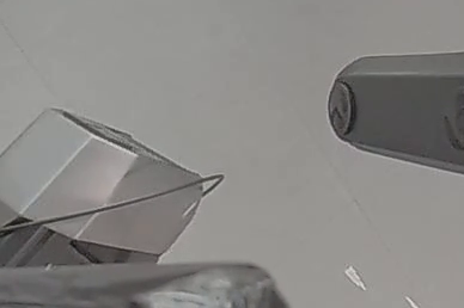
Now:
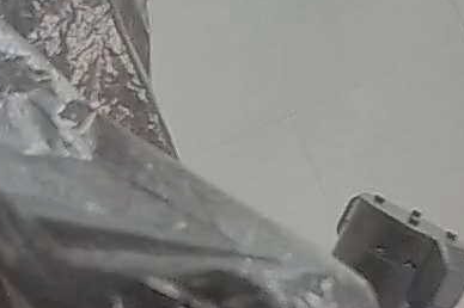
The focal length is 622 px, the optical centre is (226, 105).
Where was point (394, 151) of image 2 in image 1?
[103, 20]
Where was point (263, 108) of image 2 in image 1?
out of view
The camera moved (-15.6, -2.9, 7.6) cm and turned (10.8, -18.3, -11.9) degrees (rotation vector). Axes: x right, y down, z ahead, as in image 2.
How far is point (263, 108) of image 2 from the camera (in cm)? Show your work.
Match in image 1: out of view, so can't triangulate
Depth ~ 119.0 cm
